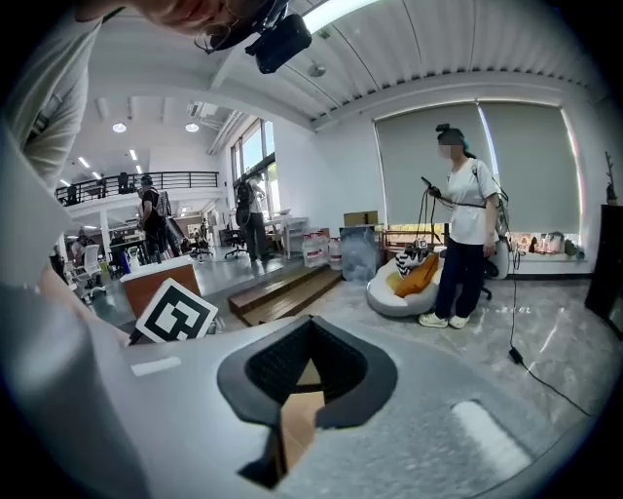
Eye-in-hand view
The range from the camera to the spot at pixel (311, 157) is two hundred sixty centimetres.
From the viewpoint of this photo, the spot at pixel (308, 280) is two hundred two centimetres away.
Between the spot at pixel (444, 211) and the spot at pixel (410, 336), the one more in the foreground is the spot at pixel (410, 336).
The spot at pixel (329, 175) is at a depth of two hundred forty-seven centimetres.
